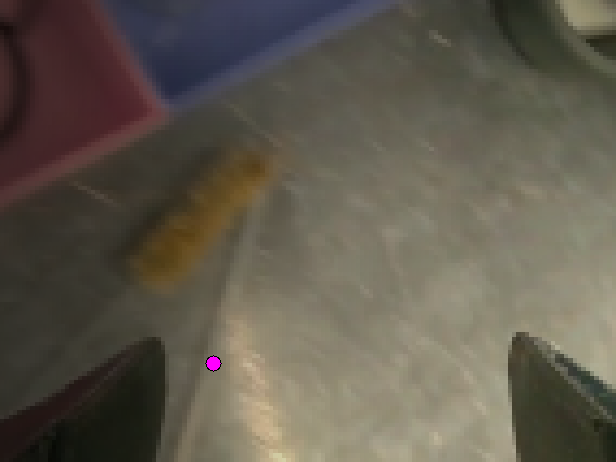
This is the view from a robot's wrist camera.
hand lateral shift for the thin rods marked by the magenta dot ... left by 6.4 cm
